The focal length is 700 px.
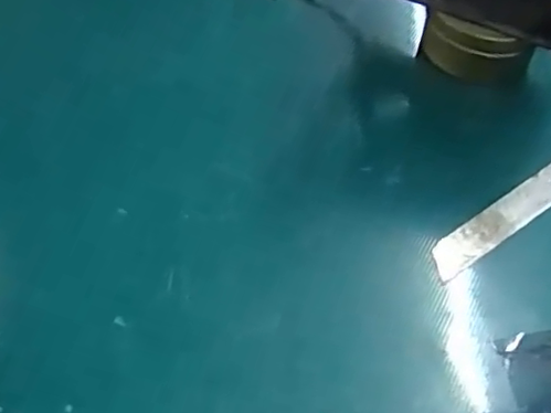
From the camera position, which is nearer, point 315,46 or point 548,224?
point 548,224

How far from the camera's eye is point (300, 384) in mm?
277

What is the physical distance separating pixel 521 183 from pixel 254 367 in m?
0.159

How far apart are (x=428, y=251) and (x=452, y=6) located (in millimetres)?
140

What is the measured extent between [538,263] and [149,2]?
27.7cm

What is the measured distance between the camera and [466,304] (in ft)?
0.972

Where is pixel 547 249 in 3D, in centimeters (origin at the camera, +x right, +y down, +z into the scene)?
(12.6, 2.0, 31.8)

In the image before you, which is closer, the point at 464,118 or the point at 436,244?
the point at 436,244

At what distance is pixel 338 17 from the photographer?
0.417 metres

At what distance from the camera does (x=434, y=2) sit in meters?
0.367

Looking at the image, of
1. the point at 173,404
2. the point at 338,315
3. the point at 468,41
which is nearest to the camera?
the point at 173,404

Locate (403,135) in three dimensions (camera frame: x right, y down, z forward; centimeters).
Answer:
(7.2, -4.0, 38.8)

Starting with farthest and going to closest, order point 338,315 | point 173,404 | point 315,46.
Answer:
point 315,46
point 338,315
point 173,404

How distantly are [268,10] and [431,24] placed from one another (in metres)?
0.101

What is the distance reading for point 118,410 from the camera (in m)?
0.267

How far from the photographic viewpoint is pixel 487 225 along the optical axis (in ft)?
1.048

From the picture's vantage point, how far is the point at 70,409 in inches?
10.43

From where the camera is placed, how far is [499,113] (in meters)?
0.381

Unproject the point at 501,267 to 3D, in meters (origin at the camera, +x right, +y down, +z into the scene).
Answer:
(0.102, 0.028, 0.310)

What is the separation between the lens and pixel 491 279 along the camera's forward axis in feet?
1.006

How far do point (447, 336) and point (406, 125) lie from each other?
14.7cm

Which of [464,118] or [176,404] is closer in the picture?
[176,404]

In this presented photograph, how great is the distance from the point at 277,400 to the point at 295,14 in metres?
0.241
